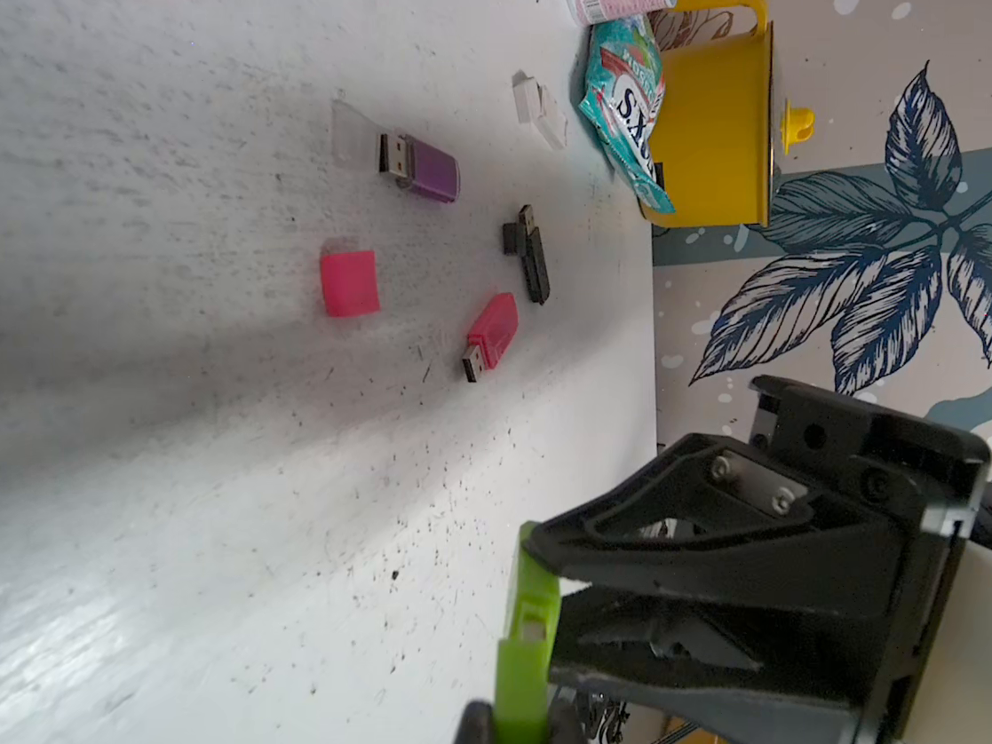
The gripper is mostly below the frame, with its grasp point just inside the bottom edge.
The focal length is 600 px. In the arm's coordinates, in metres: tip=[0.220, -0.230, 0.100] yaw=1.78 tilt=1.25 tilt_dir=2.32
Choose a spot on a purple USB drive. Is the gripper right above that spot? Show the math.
Purple USB drive: pixel (421, 166)
Spot straight below the gripper: (134, 647)
Offset right in the picture ≈ 0.096 m
Offset up in the picture ≈ 0.130 m
Picture right, in the arm's axes = (cos(yaw), sin(yaw)) = (cos(1.78), sin(1.78)) = (-0.208, 0.978)
Picture up, in the arm's axes = (-sin(yaw), cos(yaw)) = (-0.978, -0.208)
Move = offset right · picture right + offset up · picture up = 0.096 · (-0.208, 0.978) + 0.130 · (-0.978, -0.208) = (-0.147, 0.067) m
Goal = tip + move = (0.220, -0.230) + (-0.147, 0.067) = (0.073, -0.163) m
Length of the move = √((-0.147)² + 0.067²) = 0.162 m
Lined up (within 0.02 m)? 0.162 ≥ 0.02, so no
